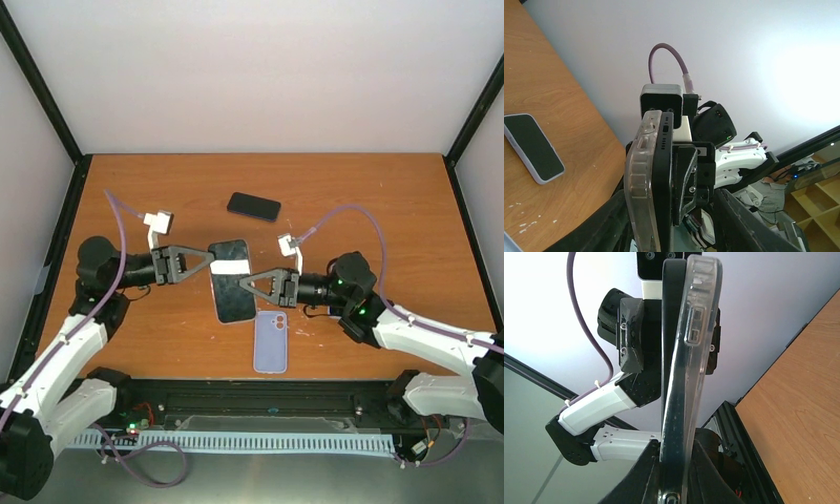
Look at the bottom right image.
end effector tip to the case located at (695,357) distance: 48 mm.
